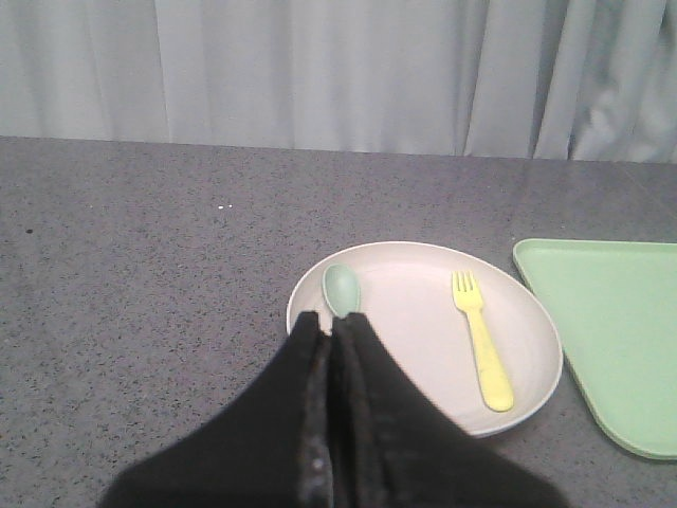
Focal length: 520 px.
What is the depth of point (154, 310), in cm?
46.4
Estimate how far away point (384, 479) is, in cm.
6.3
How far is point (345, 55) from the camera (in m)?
0.713
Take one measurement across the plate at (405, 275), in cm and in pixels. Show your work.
Real span ≈ 22.2 cm
Opposite edges: (322, 260), (553, 390)
Span in pixels = √((553 − 322)² + (390 − 260)²) = 265 px
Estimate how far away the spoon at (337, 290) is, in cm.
49.1
